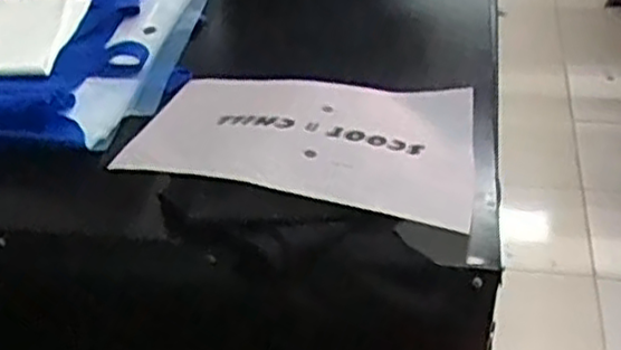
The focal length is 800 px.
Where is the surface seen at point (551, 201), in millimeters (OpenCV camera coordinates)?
(547, 61, 1811)

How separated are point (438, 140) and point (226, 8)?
2.735 feet

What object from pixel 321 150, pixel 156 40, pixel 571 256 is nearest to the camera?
pixel 321 150

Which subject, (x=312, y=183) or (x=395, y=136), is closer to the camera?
(x=312, y=183)

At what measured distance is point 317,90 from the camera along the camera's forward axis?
2.595 feet

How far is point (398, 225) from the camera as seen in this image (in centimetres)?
64.2

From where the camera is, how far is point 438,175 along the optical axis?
0.695 m

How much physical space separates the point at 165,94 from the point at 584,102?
5.055 feet

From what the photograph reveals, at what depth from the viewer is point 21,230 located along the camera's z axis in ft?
2.326

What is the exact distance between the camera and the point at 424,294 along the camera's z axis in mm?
636

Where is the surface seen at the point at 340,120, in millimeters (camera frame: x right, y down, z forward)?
(28, -51, 744)

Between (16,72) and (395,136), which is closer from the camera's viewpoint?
(395,136)

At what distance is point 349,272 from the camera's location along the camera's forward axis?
0.635 metres

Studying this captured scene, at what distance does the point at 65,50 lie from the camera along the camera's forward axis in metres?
0.872

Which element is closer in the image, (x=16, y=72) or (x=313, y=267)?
(x=313, y=267)

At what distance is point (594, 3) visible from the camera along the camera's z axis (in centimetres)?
226.9

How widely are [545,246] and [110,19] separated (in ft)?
3.940

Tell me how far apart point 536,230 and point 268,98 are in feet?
3.834

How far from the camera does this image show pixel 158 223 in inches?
26.35

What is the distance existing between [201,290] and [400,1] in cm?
82.8

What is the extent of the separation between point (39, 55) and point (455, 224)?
0.467 m

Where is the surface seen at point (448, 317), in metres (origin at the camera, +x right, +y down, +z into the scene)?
(0.110, 0.113, 0.639)

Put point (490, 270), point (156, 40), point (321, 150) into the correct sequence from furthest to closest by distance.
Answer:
point (156, 40) > point (321, 150) > point (490, 270)
